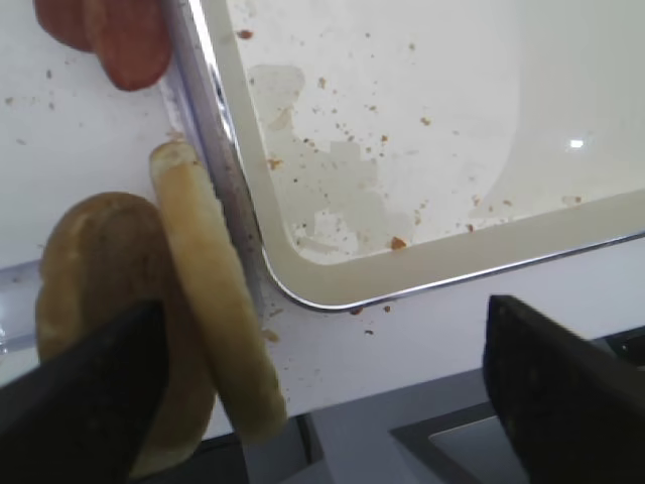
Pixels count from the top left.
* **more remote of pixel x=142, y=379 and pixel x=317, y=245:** pixel x=317, y=245
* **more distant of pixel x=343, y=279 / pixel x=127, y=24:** pixel x=343, y=279
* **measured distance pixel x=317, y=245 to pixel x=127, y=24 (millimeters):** 111
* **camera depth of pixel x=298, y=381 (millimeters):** 229
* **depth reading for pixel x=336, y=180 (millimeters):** 205
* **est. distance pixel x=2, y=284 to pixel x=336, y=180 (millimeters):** 140
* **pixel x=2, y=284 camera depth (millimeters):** 199
